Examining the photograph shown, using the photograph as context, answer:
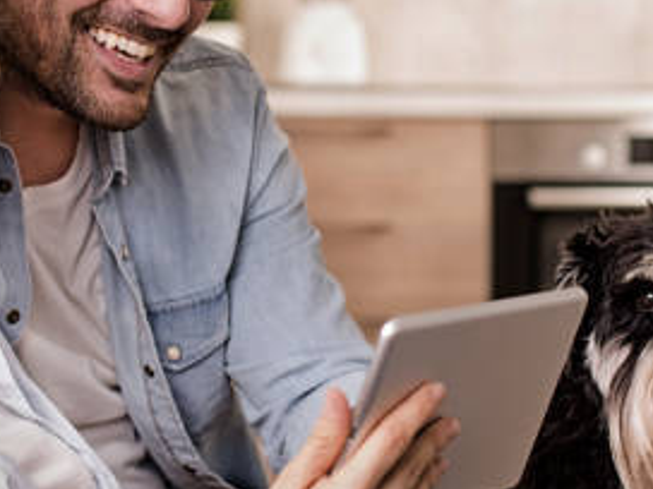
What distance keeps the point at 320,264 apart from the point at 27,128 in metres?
0.35

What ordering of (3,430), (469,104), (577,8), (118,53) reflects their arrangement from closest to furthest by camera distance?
1. (3,430)
2. (118,53)
3. (469,104)
4. (577,8)

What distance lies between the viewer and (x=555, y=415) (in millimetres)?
1504

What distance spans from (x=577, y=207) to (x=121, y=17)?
229 centimetres

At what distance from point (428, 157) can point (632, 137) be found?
471 mm

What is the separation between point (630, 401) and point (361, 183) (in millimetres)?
2228

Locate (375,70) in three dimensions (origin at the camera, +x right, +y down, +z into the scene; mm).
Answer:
(132, -471, 4289)

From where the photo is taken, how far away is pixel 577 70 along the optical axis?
438 cm

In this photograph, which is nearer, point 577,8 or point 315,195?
point 315,195

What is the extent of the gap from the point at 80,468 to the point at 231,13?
9.30ft

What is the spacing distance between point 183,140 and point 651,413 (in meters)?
0.57

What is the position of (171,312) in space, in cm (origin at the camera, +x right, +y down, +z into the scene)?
(-16, 7, 163)

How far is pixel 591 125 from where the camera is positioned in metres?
3.67

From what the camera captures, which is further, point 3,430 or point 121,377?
point 121,377

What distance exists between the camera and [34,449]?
50.6 inches

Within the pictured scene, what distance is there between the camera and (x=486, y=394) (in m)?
1.15

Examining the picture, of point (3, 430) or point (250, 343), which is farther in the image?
point (250, 343)

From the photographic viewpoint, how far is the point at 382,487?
104cm

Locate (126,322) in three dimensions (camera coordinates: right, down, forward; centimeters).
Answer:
(-20, 8, 161)

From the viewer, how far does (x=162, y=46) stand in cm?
154

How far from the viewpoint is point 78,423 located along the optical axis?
5.25 feet

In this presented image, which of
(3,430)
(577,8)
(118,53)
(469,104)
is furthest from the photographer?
(577,8)

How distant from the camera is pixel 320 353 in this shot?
5.32 feet
